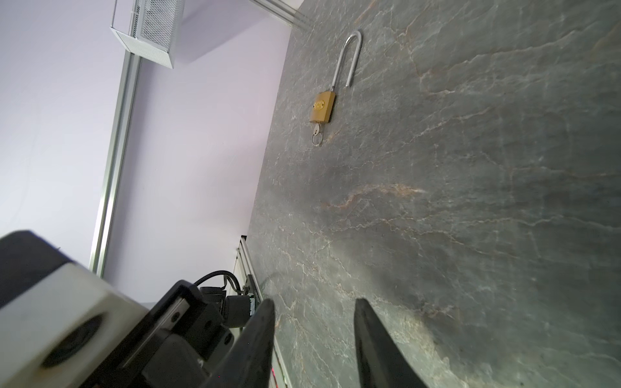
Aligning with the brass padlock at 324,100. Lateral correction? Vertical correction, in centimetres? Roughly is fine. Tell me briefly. Approximately 2 cm to the right and 5 cm up.
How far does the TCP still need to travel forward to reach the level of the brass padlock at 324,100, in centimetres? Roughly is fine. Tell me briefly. 31 cm in the pointing direction.
